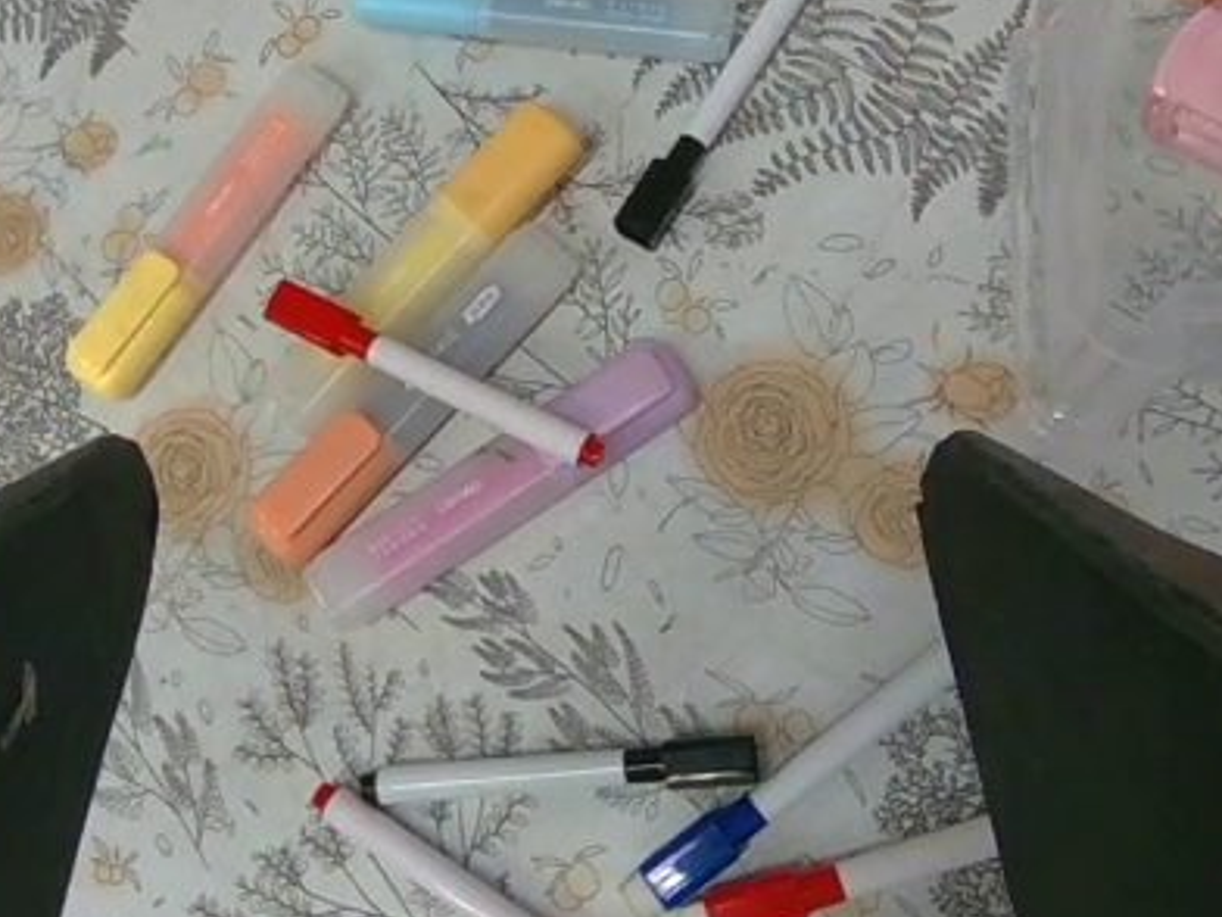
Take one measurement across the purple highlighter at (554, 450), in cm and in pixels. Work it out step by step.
Actual size ≈ 11.7 cm
Opposite edges: (323, 602), (683, 366)
Size in the image = √((683 − 323)² + (602 − 366)²) = 430 px
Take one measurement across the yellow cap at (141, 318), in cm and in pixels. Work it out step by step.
Actual size ≈ 4.3 cm
Opposite edges: (89, 385), (180, 270)
Size in the image = √((180 − 89)² + (385 − 270)²) = 147 px
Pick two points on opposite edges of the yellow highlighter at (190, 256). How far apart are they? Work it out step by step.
Actual size ≈ 11.7 cm
Opposite edges: (87, 388), (328, 81)
Size in the image = √((328 − 87)² + (388 − 81)²) = 390 px
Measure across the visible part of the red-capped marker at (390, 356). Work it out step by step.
Actual size ≈ 10.4 cm
Opposite edges: (270, 296), (599, 461)
Size in the image = √((599 − 270)² + (461 − 296)²) = 368 px
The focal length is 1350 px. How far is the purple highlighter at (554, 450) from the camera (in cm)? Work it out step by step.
Distance from the camera = focal length × actual size ÷ size in the image = 1350 × 11.7 ÷ 430 = 36.7 cm
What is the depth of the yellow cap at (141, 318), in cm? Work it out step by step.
Distance from the camera = focal length × actual size ÷ size in the image = 1350 × 4.3 ÷ 147 = 39.5 cm
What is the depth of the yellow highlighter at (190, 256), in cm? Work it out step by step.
Distance from the camera = focal length × actual size ÷ size in the image = 1350 × 11.7 ÷ 390 = 40.5 cm
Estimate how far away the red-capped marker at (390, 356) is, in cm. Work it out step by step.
Distance from the camera = focal length × actual size ÷ size in the image = 1350 × 10.4 ÷ 368 = 38.2 cm
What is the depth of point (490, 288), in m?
0.385
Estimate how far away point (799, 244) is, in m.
0.385
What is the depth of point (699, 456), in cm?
37.3
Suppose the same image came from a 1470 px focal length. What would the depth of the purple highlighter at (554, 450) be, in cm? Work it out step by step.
Distance from the camera = focal length × actual size ÷ size in the image = 1470 × 11.7 ÷ 430 = 40.0 cm
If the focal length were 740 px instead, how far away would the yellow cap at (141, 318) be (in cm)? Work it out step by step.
Distance from the camera = focal length × actual size ÷ size in the image = 740 × 4.3 ÷ 147 = 21.6 cm
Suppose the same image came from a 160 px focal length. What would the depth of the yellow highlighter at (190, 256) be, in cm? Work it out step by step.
Distance from the camera = focal length × actual size ÷ size in the image = 160 × 11.7 ÷ 390 = 4.8 cm
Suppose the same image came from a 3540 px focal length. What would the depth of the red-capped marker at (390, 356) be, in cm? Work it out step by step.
Distance from the camera = focal length × actual size ÷ size in the image = 3540 × 10.4 ÷ 368 = 100.0 cm
